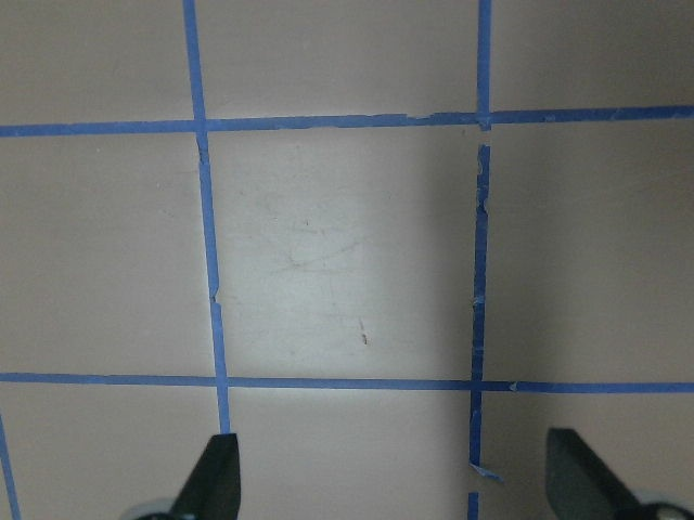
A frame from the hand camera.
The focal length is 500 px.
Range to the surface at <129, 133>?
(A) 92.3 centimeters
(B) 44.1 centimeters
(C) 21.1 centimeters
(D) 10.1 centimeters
B
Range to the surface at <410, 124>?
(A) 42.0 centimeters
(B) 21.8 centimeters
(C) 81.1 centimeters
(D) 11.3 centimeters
A
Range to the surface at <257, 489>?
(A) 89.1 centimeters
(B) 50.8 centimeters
B
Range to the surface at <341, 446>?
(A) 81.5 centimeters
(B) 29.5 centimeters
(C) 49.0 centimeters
C
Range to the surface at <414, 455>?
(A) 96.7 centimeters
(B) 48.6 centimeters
B
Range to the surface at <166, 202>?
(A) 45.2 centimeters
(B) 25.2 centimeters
A
